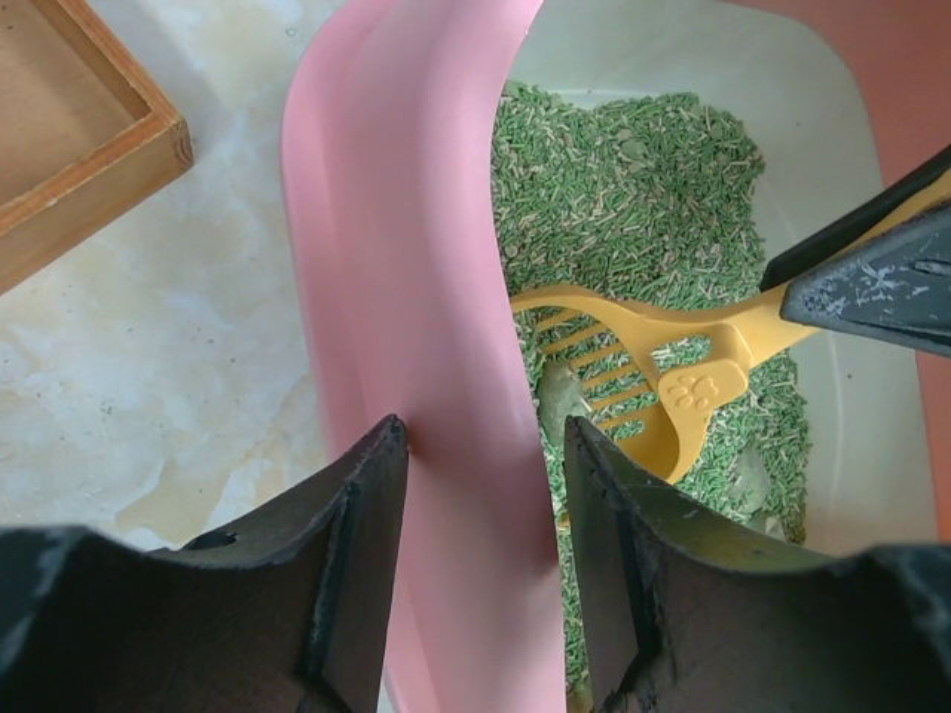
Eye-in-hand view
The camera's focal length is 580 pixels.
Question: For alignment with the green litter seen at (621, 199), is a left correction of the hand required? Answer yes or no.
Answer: No.

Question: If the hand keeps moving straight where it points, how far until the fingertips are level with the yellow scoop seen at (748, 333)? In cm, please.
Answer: 4.8 centimeters.

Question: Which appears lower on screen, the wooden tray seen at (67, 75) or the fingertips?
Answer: The fingertips.

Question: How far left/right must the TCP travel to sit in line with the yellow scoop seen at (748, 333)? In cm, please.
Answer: 8.6 centimeters right.

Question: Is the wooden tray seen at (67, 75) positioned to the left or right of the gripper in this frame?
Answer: Left.

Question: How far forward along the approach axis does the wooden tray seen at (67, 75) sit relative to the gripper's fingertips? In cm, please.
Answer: 13.2 centimeters.

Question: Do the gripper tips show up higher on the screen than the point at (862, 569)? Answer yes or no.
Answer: Yes.

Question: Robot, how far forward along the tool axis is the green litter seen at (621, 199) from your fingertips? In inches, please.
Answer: 6.3 inches.

